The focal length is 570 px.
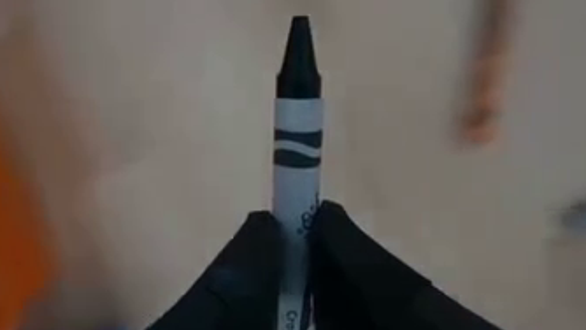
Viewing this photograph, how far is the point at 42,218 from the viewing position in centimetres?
26.4

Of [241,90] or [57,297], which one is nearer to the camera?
[241,90]

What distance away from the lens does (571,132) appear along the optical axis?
8.93 inches

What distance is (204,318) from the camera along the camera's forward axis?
67mm

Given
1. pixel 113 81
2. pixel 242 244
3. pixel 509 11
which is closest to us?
pixel 242 244

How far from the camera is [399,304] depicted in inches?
2.87

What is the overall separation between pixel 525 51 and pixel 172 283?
0.576ft

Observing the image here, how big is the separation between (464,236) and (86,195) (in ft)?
0.542

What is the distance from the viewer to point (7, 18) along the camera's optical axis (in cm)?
25.4

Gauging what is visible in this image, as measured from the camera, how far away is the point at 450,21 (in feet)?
0.746

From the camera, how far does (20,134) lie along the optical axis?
260 millimetres

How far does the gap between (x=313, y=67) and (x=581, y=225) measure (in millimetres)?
172

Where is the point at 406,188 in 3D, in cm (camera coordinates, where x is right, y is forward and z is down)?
(4.5, 23.8, 0.9)

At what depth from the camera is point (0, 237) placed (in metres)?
0.230

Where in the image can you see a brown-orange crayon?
(483, 35)

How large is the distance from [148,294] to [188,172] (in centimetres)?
6.0

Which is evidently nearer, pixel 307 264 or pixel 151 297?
pixel 307 264

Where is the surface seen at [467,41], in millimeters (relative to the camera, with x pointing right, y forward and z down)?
(67, 228, -48)
